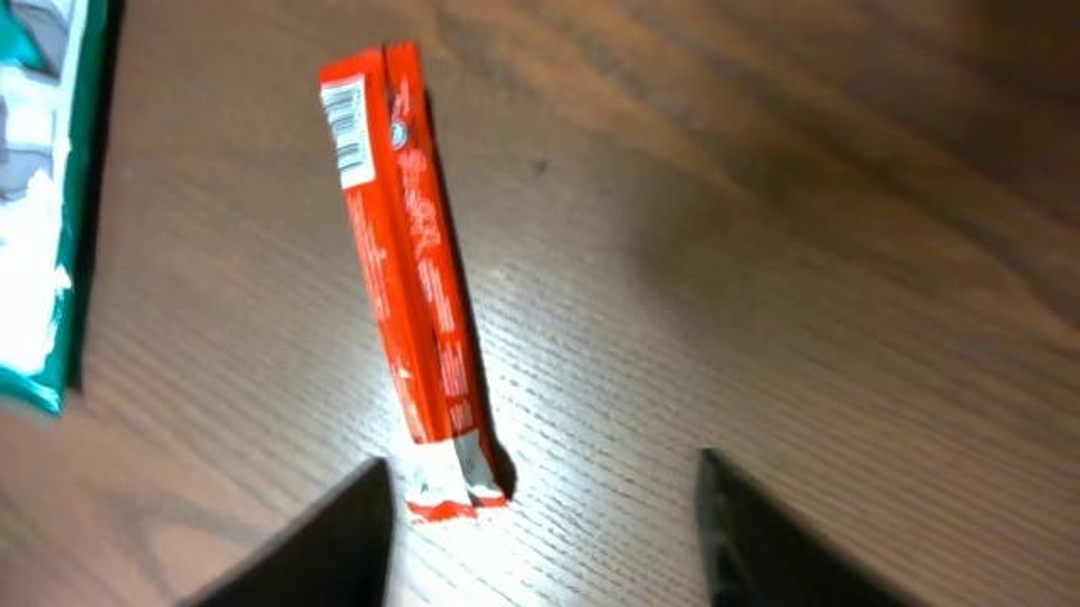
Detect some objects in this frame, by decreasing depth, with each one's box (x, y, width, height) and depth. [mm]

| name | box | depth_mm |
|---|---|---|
| green and white package | [0, 0, 108, 413] | 185 |
| red stick packet | [321, 42, 185, 479] | 168 |

